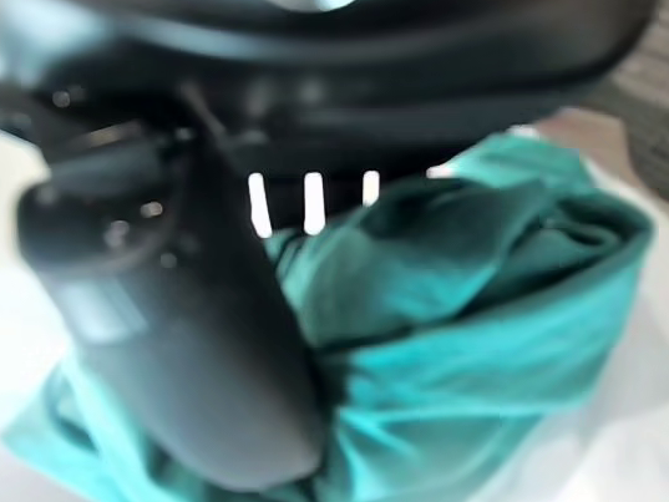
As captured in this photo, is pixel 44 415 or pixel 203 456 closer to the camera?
pixel 203 456

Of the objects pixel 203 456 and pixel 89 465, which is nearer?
pixel 203 456

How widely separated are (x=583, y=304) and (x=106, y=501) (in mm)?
129

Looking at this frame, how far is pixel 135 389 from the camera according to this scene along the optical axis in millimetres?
59

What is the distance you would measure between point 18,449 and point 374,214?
120 mm

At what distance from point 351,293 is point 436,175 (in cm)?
3.9

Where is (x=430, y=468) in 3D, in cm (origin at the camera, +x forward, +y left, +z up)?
(9.1, -2.4, -5.4)

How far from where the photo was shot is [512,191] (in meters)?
0.09

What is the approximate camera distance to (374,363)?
0.09 meters

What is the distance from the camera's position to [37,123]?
0.06 meters

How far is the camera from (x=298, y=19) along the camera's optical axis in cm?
4.7

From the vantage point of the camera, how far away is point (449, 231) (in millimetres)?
88

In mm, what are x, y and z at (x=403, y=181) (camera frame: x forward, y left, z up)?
(96, -17, 18)

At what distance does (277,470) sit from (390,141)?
70 millimetres

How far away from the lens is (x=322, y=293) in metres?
0.09

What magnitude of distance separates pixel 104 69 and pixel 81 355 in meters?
0.04

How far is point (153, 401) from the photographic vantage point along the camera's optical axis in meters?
0.06

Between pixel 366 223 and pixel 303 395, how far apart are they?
46 mm

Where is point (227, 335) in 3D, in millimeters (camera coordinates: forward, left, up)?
(58, 17, -13)

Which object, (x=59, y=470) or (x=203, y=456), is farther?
(x=59, y=470)

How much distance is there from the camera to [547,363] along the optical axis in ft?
0.29
